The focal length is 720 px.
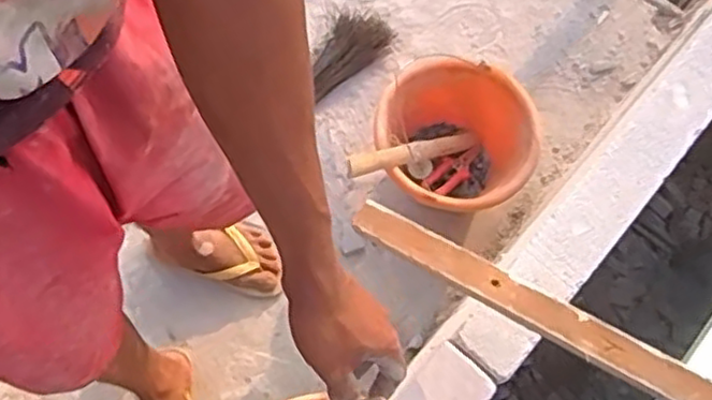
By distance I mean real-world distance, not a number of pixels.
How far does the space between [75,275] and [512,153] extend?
721 millimetres

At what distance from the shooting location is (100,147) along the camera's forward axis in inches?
22.20

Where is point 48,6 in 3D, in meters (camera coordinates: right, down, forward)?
(-0.137, -0.086, 0.322)

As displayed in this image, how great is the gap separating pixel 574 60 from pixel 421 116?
0.314 metres

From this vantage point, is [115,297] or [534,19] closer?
[115,297]

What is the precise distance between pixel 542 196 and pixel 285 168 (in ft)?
3.078

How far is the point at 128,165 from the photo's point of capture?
23.15 inches

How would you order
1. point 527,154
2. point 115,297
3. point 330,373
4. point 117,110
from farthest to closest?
point 527,154 → point 115,297 → point 117,110 → point 330,373

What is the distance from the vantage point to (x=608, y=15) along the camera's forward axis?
1.385 m

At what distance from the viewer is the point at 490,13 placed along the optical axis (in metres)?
1.392

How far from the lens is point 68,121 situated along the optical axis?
0.533m

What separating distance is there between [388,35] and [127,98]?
2.819ft

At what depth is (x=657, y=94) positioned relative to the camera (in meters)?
0.862

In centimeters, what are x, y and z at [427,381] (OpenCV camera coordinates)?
(7.7, 19.4, 77.5)

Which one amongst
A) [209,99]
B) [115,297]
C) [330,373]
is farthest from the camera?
[115,297]

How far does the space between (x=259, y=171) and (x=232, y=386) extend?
85.7 centimetres

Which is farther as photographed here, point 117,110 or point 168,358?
point 168,358

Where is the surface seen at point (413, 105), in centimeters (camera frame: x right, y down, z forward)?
(10.2, -16.6, 127.3)

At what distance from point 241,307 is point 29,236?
0.662 metres

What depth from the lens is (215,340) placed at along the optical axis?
1.213 metres

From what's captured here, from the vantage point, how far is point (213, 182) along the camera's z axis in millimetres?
729

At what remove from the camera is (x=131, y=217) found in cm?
68.5
